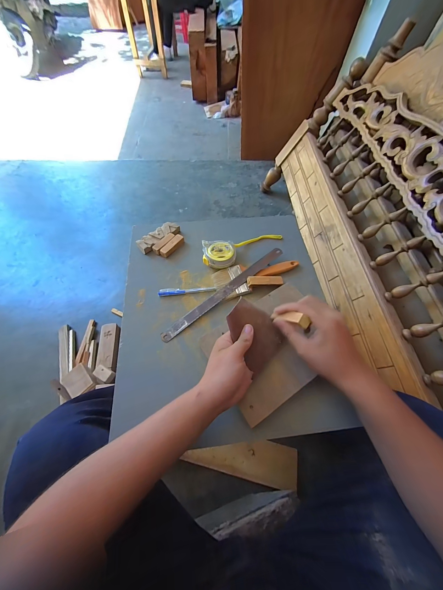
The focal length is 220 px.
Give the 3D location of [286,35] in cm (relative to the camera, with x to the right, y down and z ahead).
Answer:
(30.5, -121.6, 103.1)

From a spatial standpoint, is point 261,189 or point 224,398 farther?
point 261,189

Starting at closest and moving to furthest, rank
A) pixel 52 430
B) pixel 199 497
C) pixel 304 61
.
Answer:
1. pixel 52 430
2. pixel 199 497
3. pixel 304 61

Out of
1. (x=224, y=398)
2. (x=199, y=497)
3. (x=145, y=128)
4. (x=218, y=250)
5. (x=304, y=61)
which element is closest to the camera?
(x=224, y=398)

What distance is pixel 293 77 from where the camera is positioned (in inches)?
45.99

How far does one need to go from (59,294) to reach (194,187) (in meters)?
0.93

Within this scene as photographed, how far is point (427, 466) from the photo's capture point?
0.26 metres

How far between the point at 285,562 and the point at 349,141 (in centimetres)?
126.9

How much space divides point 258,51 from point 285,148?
43.8 cm

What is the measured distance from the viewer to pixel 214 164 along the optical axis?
1.43 meters

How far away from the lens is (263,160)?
5.041 ft

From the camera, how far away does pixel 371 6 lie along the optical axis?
847 millimetres

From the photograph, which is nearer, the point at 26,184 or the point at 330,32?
the point at 330,32

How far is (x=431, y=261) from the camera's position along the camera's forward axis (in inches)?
25.64

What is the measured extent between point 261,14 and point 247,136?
1.695ft

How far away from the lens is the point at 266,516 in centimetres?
48.0

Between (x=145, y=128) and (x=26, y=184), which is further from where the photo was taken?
(x=145, y=128)

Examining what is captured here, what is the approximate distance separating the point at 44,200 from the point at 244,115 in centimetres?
128.5

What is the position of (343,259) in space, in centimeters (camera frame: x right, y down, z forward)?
(40.4, -11.7, 72.7)

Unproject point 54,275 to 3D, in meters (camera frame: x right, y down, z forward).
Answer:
(-0.774, -0.091, 1.015)

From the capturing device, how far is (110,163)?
1.41m

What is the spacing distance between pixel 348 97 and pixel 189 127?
63.94 inches

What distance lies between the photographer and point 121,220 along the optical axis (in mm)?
1155
